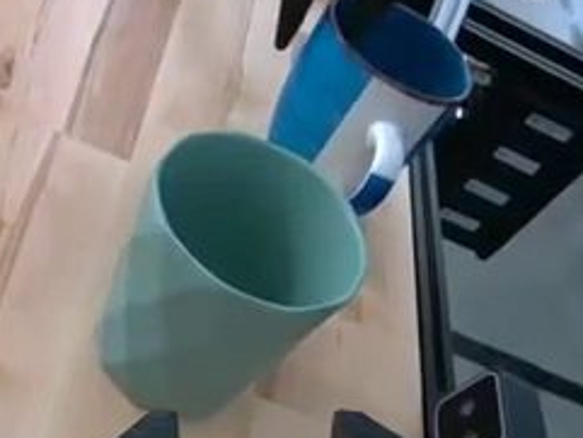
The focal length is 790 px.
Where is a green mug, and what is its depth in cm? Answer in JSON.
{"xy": [218, 342], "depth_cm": 28.7}
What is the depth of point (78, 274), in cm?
37.1
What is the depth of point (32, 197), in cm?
38.7
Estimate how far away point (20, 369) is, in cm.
32.9
